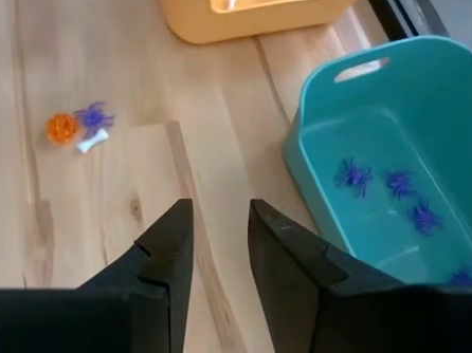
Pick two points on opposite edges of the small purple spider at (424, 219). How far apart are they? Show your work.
Physical size ≈ 2.1 cm
Edges: (415, 206), (432, 229)
Apparent size = √((432 - 415)² + (229 - 206)²) = 29 px
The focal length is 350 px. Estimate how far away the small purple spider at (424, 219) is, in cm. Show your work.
Distance = focal length · physical size / apparent size = 350 · 2.1 / 29 = 25.3 cm
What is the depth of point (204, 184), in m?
0.27
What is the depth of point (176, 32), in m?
0.31
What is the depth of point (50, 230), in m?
0.25
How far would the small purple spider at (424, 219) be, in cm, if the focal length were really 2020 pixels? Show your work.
Distance = focal length · physical size / apparent size = 2020 · 2.1 / 29 = 146.3 cm
